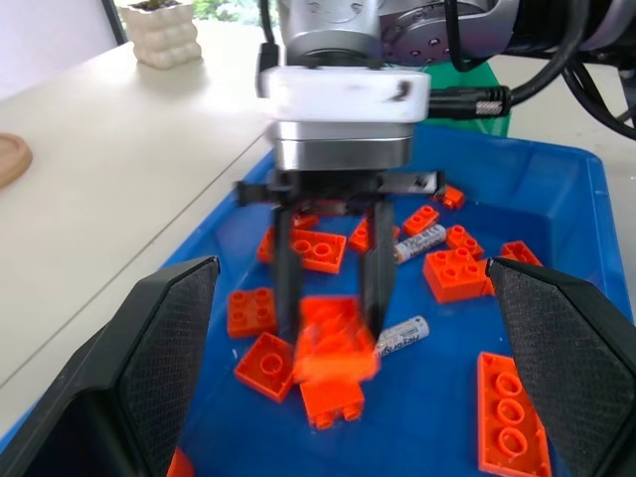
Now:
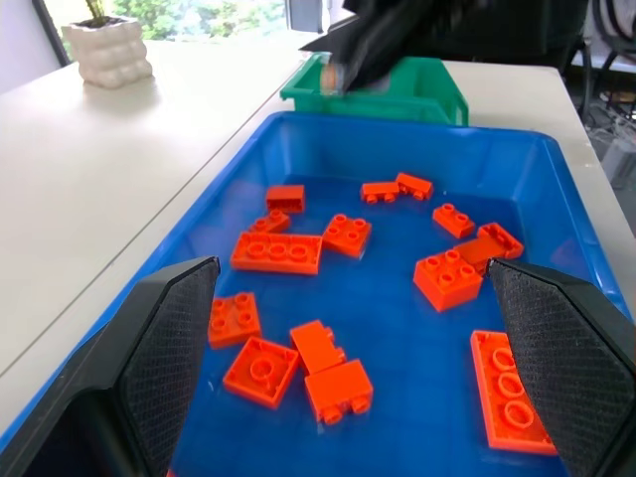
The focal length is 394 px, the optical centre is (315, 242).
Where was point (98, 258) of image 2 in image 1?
[136, 239]
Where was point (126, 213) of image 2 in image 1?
[165, 197]
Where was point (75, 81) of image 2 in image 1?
[129, 62]
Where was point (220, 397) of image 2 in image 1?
[230, 388]
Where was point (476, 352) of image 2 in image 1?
[480, 372]
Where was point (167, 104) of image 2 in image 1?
[213, 89]
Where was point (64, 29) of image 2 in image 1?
[122, 10]
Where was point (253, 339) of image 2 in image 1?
[266, 334]
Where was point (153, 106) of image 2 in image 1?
[201, 89]
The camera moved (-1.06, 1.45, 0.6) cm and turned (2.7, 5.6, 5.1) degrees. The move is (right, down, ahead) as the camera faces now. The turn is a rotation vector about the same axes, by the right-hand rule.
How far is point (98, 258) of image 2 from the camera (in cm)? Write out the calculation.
Same point in image 1: (136, 239)
Lens distortion: small
Corrected for the turn = (136, 239) rotated by (-2.7, -5.6, -5.1) degrees = (88, 276)
Parallax in y = 276 - 258 = 18 px
Pixels from centre = 276 - 242 = 34 px
Depth = (focal length * move down - pixels from centre * move ahead) / parallax = (394 * 1.45 - 34 * 0.6) / 18 = (571.3 - 20.4) / 18 = 550.9 / 18 = 30.6 cm
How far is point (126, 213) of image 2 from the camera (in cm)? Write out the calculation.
Same point in image 1: (165, 197)
Lens distortion: small
Corrected for the turn = (165, 197) rotated by (-2.7, -5.6, -5.1) degrees = (117, 230)
Parallax in y = 230 - 213 = 17 px
Pixels from centre = 230 - 242 = -12 px
Depth = (focal length * move down - pixels from centre * move ahead) / parallax = (394 * 1.45 - (-12) * 0.6) / 17 = (571.3 - (-7.2)) / 17 = 578.5 / 17 = 34.0 cm
